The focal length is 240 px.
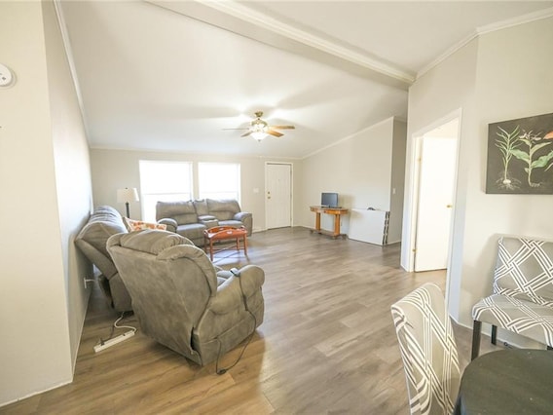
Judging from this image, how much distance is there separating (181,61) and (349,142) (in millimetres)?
4255

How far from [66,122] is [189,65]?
4.55ft

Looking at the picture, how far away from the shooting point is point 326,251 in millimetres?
4694

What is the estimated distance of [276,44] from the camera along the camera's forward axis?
2.37 m

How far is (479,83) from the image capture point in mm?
2221

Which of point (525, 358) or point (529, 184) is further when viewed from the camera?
point (529, 184)

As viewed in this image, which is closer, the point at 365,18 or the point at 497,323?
the point at 497,323

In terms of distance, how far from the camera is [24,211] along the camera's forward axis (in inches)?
51.8

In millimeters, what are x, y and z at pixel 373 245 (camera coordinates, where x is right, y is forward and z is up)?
(2035, 5230, -799)

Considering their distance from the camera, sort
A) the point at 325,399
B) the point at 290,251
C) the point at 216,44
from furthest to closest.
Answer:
the point at 290,251
the point at 216,44
the point at 325,399

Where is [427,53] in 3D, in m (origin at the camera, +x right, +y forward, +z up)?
(1.66, 2.76, 1.71)

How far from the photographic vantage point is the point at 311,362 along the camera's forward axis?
1.79 m

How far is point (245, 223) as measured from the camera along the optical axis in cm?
556

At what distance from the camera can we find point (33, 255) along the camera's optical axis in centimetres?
136

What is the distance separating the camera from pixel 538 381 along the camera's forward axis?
80 centimetres

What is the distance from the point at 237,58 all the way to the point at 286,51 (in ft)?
1.83

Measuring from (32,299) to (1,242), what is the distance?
1.25ft

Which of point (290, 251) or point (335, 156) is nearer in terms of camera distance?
point (290, 251)

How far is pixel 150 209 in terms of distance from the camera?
215 inches

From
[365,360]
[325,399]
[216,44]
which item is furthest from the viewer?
[216,44]

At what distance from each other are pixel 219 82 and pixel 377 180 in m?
3.77

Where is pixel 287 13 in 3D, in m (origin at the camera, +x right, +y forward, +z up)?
(0.09, 2.07, 1.67)

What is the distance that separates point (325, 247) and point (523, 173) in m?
3.30
